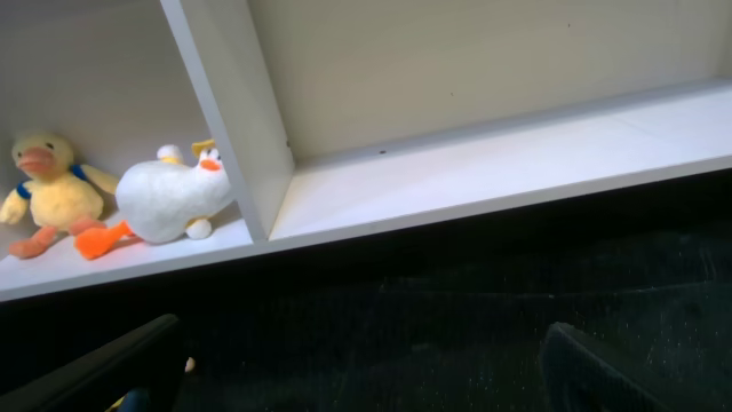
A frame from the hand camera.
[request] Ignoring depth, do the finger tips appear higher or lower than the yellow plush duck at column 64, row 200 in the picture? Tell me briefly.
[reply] In the picture, the finger tips appear lower than the yellow plush duck at column 64, row 200.
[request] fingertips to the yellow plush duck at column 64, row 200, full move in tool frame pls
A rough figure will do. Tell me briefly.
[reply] You'd move 13 in left, 4 in down and 11 in forward.
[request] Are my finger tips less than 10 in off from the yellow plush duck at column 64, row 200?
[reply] No.
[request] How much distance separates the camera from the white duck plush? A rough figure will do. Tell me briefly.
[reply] The camera is 13 in from the white duck plush.
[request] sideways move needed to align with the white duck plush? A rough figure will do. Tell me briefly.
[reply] Close to 7 in left.
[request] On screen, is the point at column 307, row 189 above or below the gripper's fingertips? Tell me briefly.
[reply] The point at column 307, row 189 appears above the gripper's fingertips in the photo.
